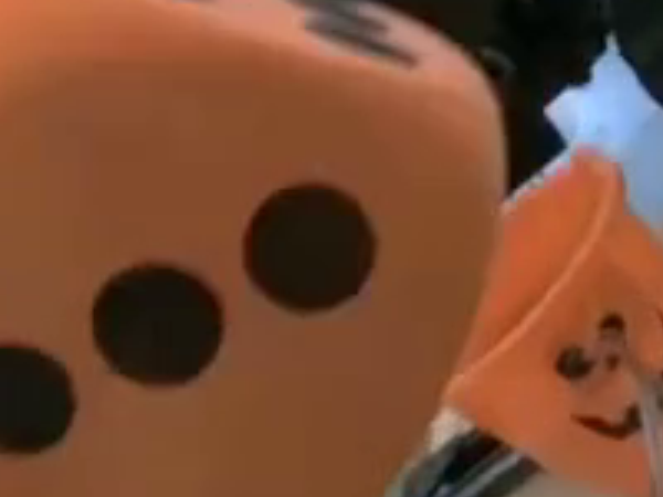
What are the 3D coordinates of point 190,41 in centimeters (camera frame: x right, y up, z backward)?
(-1.6, 2.4, -12.3)

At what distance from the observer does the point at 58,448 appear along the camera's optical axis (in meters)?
0.14

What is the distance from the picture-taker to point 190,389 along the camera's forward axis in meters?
0.14

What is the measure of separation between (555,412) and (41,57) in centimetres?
46.1

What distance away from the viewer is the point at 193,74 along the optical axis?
4.85 inches

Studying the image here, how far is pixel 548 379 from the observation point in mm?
537

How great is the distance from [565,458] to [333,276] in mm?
465

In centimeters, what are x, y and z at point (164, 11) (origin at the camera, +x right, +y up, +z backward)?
(-2.0, 2.8, -12.3)

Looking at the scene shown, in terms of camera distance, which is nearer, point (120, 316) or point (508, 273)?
point (120, 316)

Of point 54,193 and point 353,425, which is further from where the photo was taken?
point 353,425

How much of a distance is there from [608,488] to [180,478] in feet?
1.58

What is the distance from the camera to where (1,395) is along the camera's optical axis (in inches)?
5.35

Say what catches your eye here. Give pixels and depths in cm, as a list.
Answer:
- die [170, 246]: 13.1 cm

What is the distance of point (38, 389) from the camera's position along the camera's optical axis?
0.447ft

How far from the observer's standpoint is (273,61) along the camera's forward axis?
0.12m

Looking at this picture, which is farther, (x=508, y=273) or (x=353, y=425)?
(x=508, y=273)

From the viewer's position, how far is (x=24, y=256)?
0.13 meters

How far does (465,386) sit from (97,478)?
41.6cm
